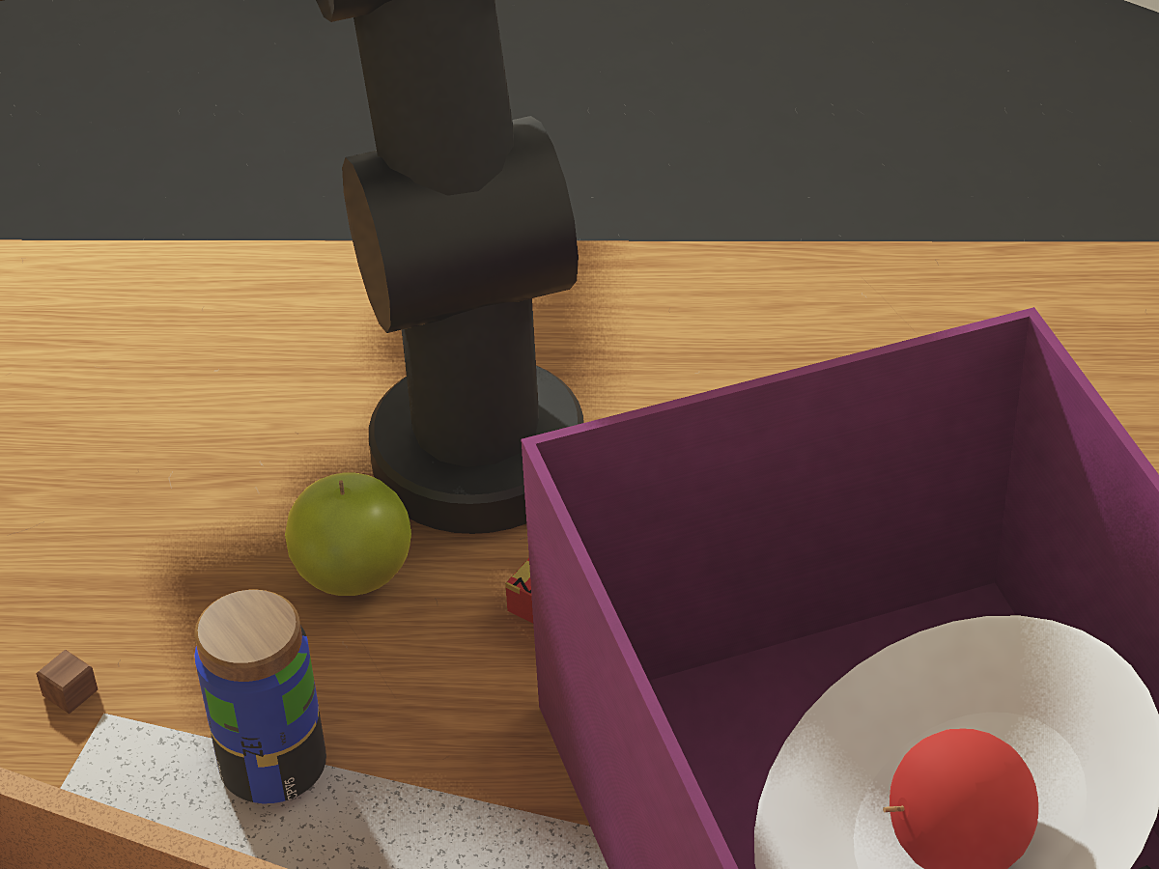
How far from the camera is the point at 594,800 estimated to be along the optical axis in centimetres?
132.5

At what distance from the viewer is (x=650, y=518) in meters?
1.33

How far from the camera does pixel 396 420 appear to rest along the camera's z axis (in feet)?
5.10

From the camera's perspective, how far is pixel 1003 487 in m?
1.42

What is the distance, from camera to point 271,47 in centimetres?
333.5

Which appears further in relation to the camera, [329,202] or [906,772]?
[329,202]

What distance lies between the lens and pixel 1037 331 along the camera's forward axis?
52.04 inches

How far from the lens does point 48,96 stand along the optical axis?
3.27m

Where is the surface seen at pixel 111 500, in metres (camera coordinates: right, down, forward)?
(-0.304, 0.043, 1.559)

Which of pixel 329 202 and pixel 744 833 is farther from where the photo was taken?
pixel 329 202

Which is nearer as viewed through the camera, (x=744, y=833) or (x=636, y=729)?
(x=636, y=729)

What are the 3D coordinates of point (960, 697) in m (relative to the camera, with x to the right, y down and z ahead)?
(0.195, 0.135, 1.229)

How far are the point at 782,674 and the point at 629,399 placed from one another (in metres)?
0.26

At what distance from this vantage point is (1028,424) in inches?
53.80

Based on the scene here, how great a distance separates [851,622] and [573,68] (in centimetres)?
193.0

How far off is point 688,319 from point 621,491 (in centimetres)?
37.9

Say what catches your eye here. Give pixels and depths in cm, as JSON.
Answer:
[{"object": "jar", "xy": [260, 696], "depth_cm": 130.4}]

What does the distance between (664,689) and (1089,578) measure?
0.26 m
